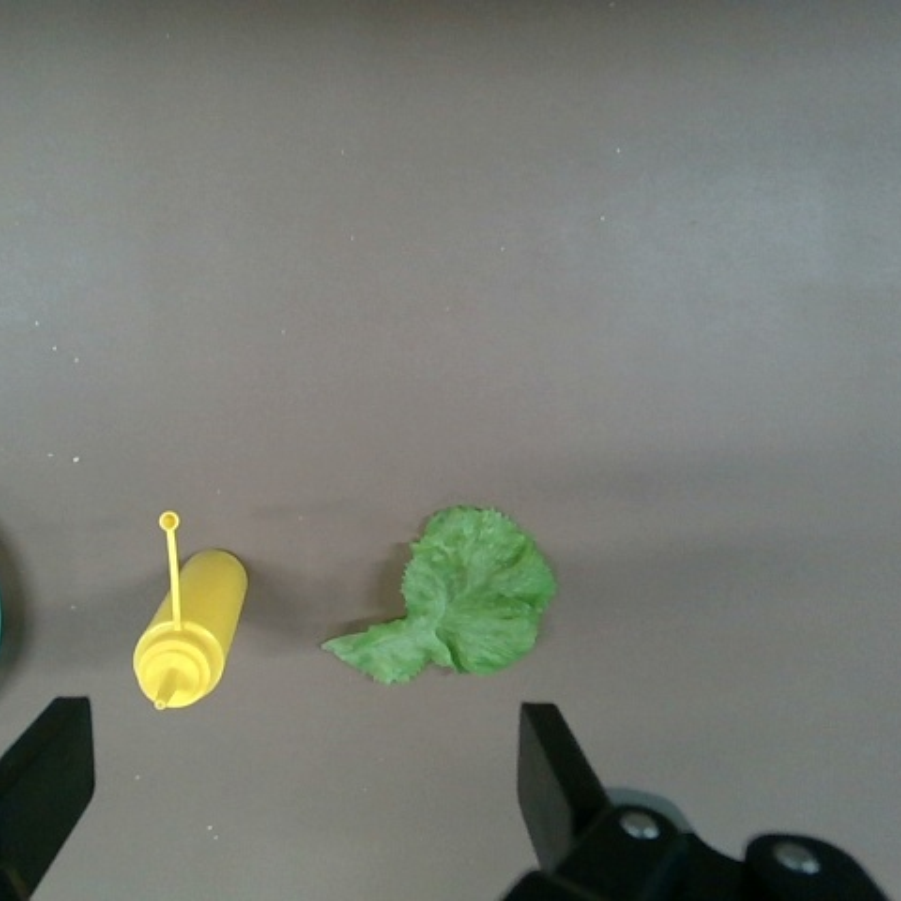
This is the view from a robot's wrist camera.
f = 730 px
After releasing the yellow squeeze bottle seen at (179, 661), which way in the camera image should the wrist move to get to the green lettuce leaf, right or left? right
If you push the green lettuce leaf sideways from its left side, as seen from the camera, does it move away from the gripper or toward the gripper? away from the gripper
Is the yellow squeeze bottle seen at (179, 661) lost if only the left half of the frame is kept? no
